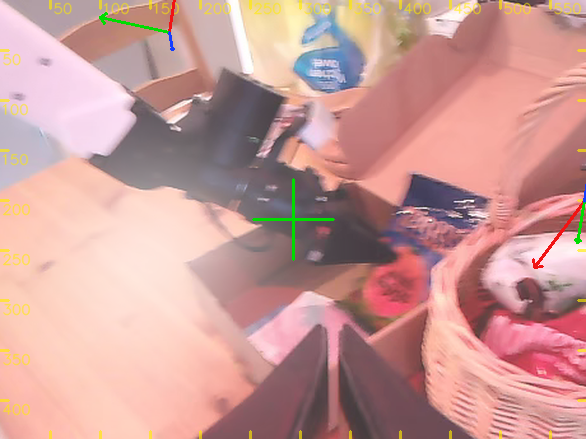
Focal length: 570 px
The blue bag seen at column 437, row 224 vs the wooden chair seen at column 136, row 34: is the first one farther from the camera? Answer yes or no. no
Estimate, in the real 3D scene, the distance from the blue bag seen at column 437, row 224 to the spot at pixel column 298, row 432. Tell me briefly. I'd say 43.8 cm.
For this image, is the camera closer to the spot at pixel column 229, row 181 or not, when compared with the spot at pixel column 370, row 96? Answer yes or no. yes
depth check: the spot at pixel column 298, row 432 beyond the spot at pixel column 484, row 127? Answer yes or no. no
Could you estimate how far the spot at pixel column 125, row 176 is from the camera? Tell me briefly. About 44.4 cm from the camera.
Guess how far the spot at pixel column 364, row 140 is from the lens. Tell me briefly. I'd say 59.9 cm.
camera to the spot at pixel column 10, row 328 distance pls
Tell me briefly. About 61.1 cm from the camera.
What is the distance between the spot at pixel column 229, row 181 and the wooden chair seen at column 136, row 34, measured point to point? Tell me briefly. It's about 73.3 cm.
